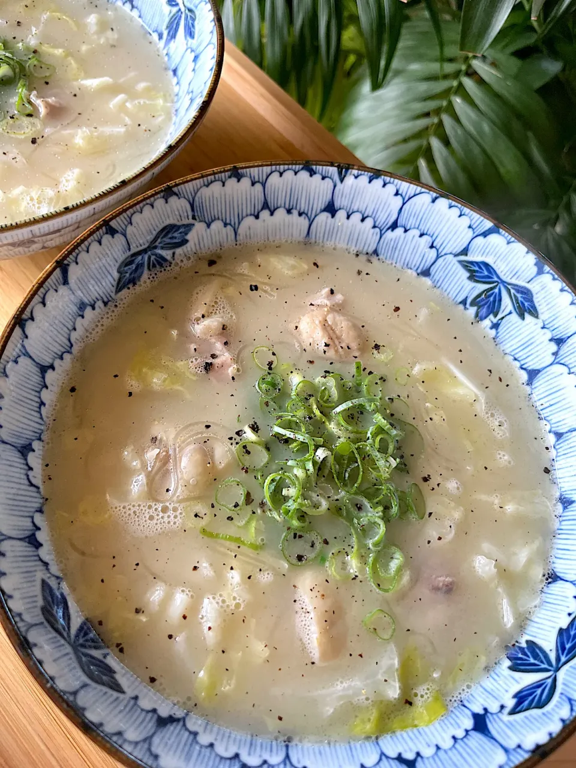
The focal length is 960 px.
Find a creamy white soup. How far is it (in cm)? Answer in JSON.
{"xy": [300, 493], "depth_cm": 27.5}
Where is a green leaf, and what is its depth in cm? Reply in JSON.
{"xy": [497, 148], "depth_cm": 36.2}
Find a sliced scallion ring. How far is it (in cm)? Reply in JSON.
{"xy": [346, 466], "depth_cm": 28.0}
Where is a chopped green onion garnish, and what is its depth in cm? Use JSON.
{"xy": [328, 472], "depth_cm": 28.0}
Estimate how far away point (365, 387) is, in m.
0.295
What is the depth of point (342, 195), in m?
0.310
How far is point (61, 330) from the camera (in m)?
0.285
